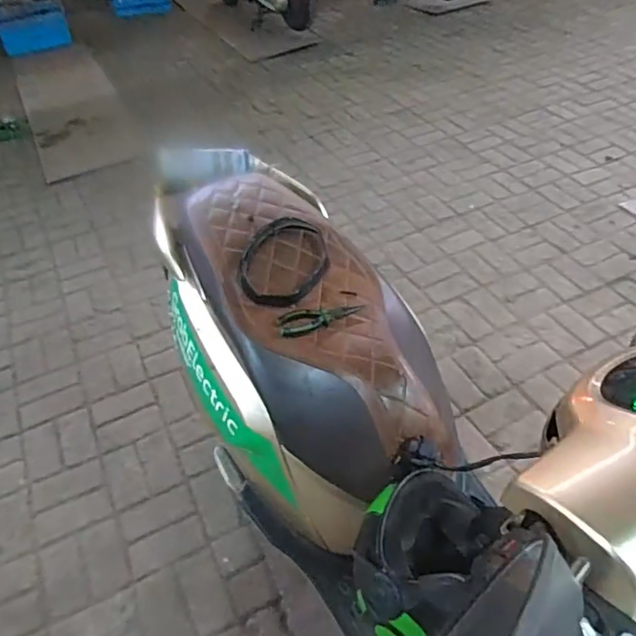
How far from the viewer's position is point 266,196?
112.4cm

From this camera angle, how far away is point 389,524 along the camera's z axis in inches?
28.18

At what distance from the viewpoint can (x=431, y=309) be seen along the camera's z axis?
81.10 inches

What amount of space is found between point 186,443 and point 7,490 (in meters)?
0.540

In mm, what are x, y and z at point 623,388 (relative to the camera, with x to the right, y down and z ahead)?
(252, 58, 441)

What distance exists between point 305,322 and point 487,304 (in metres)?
1.218

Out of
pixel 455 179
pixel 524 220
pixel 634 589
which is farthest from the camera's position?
pixel 455 179

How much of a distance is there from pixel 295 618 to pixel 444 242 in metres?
1.596

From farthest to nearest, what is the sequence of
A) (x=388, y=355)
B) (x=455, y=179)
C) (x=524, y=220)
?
(x=455, y=179) → (x=524, y=220) → (x=388, y=355)

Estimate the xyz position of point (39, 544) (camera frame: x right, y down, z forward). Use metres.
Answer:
(-0.778, 0.632, 1.493)

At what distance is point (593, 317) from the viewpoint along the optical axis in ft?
6.359

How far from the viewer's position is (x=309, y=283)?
39.95 inches

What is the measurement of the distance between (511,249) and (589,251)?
0.307m

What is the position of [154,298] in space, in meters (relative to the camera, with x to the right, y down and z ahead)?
(-0.685, -0.083, 2.240)

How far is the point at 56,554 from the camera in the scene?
1455mm

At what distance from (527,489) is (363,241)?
201.9cm

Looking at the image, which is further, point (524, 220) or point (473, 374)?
point (524, 220)

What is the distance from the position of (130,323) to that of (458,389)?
128.9cm

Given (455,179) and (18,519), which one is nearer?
(18,519)

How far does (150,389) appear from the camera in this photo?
1.886m

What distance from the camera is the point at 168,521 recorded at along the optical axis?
152.5 cm

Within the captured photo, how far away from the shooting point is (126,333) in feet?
6.916

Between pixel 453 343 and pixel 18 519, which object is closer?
pixel 18 519
